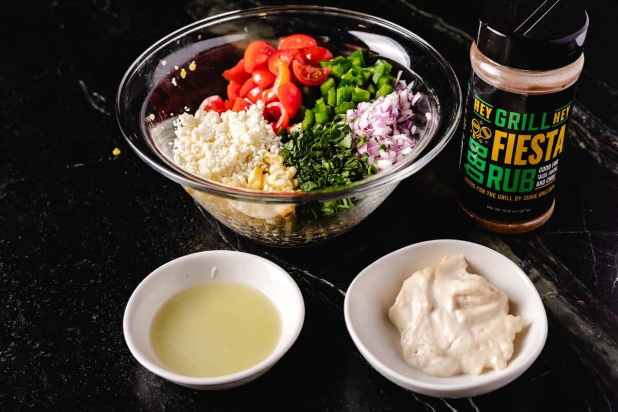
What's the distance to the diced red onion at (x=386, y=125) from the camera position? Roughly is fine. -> Its depth is about 64 cm.
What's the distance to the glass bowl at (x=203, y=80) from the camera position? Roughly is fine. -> Its depth is about 71 cm.
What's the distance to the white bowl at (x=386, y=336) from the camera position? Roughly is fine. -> Its depth is about 57 cm.
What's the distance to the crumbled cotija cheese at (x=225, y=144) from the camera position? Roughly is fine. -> Its depth is about 63 cm.
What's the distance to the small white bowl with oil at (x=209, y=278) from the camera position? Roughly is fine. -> Its depth is about 60 cm.
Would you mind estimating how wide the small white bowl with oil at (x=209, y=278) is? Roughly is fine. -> Looks like 10 cm.
